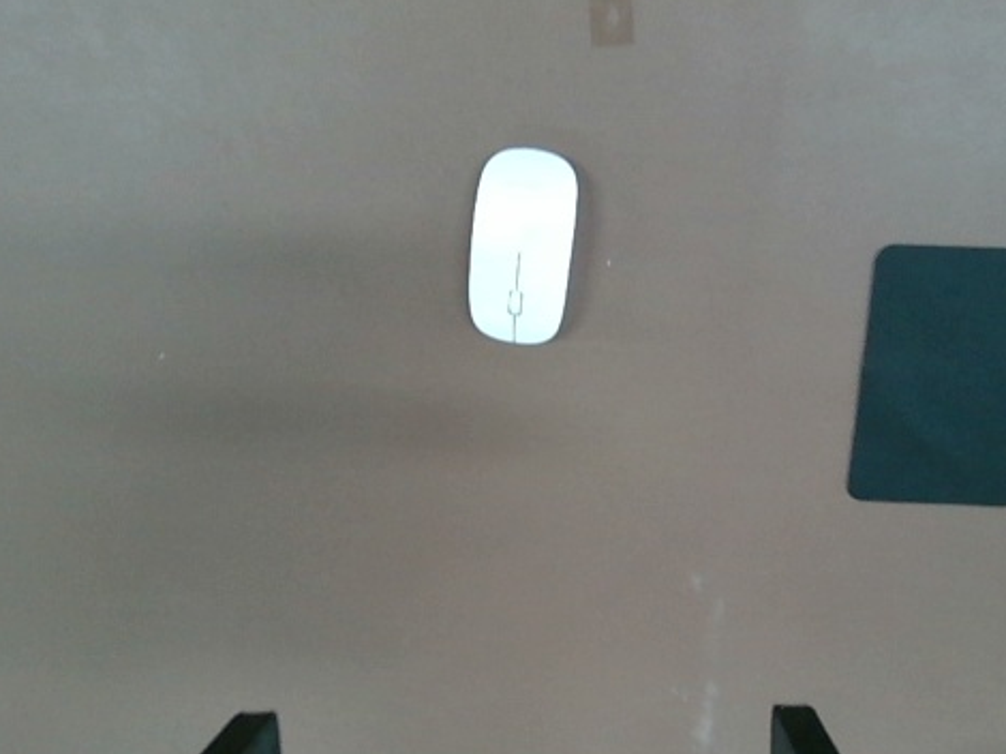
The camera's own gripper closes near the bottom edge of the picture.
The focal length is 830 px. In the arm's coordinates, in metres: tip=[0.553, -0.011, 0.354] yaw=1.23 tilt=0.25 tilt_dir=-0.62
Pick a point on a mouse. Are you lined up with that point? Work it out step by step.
Mouse: at (525, 195)
Where the gripper would land: (605, 322)
Offset right in the picture ≈ -0.044 m
Offset up in the picture ≈ 0.077 m
Picture right, in the arm's axes = (cos(yaw), sin(yaw)) = (cos(1.23), sin(1.23)) = (0.334, 0.942)
Picture up, in the arm's axes = (-sin(yaw), cos(yaw)) = (-0.942, 0.334)
Move = offset right × picture right + offset up × picture up = -0.044 × (0.334, 0.942) + 0.077 × (-0.942, 0.334) = (-0.087, -0.016) m
New position = tip + move = (0.553, -0.011) + (-0.087, -0.016) = (0.466, -0.027) m
Distance to move = √((-0.087)² + (-0.016)²) = 0.088 m
Lined up (within 0.02 m)? 0.088 ≥ 0.02, so no
